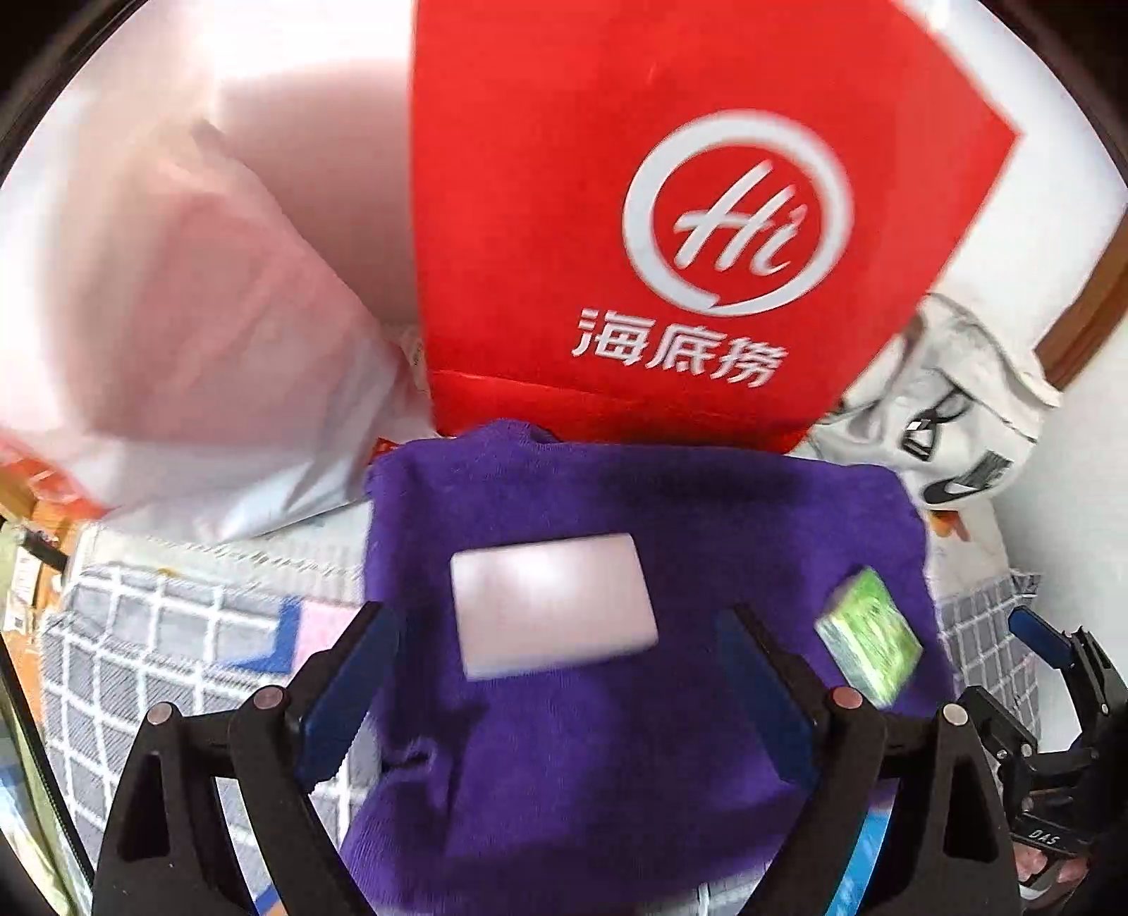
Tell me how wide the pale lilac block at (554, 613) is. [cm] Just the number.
5.3
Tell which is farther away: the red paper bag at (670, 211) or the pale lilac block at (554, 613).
pale lilac block
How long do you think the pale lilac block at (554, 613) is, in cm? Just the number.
7.9
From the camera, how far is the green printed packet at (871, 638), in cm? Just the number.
19.4
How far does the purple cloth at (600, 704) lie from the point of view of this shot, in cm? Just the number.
18.1
